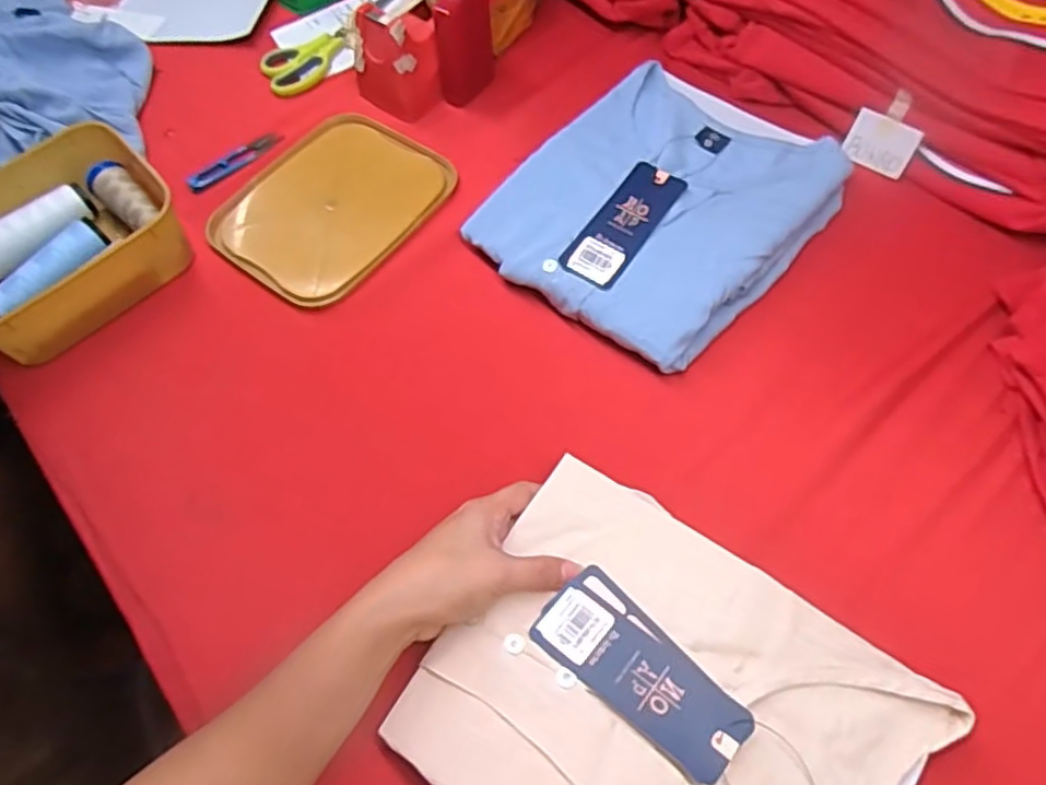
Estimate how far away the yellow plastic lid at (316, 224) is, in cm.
63.9
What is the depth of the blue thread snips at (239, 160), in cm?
68.0
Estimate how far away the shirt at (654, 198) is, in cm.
58.0
